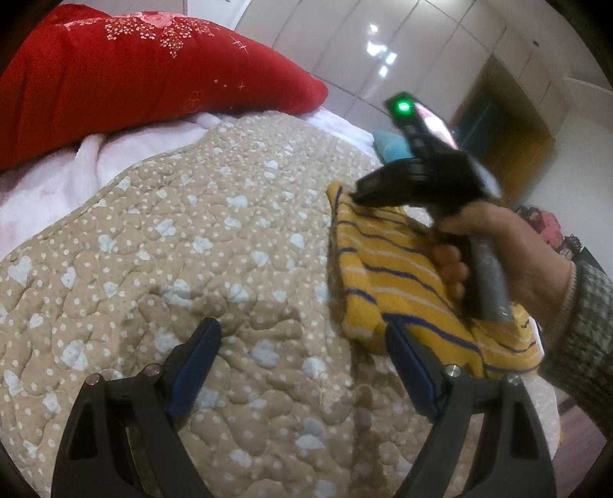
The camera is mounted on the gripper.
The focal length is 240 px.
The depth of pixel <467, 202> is 6.1 inches.
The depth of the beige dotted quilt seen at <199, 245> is 5.2 inches.
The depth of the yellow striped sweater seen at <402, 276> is 6.7 inches.
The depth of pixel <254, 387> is 3.5 inches.
